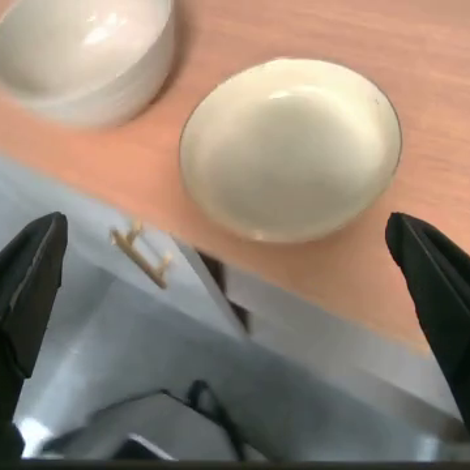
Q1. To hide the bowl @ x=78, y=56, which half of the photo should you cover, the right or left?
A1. left

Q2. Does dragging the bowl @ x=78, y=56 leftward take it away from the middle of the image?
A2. yes

